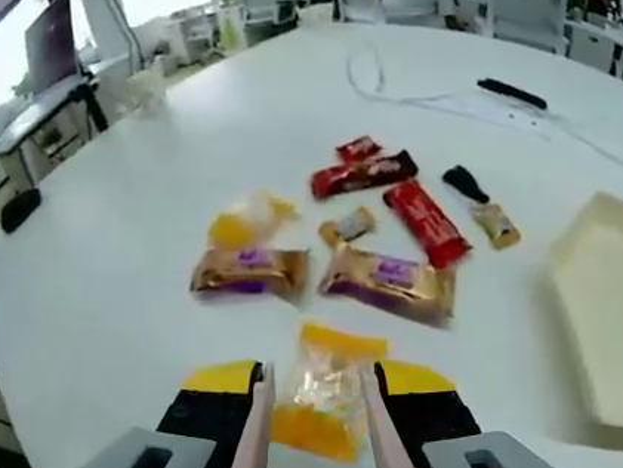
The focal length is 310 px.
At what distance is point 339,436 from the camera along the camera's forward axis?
0.142 m

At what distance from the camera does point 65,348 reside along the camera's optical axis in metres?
0.192

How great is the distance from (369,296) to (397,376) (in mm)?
110

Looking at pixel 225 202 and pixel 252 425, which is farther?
pixel 225 202

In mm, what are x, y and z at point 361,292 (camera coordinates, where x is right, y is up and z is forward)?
(33, -39, 203)

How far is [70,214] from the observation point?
0.328 meters

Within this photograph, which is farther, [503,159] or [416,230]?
[503,159]

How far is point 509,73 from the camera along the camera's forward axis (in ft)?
1.497

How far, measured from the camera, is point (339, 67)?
1.716 feet

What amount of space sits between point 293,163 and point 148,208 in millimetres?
163

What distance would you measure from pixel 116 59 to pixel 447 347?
2424 mm

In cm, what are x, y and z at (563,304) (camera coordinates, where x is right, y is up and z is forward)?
(17.0, -5.1, 15.9)

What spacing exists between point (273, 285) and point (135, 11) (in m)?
5.189

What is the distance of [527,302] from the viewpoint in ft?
0.567

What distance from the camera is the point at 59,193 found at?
376 millimetres

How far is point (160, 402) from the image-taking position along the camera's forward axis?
0.536ft

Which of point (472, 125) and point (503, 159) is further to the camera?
point (472, 125)

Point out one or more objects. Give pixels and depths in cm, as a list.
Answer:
- orange pack [320,391]: 16.2 cm
- white table [107,295]: 22.8 cm
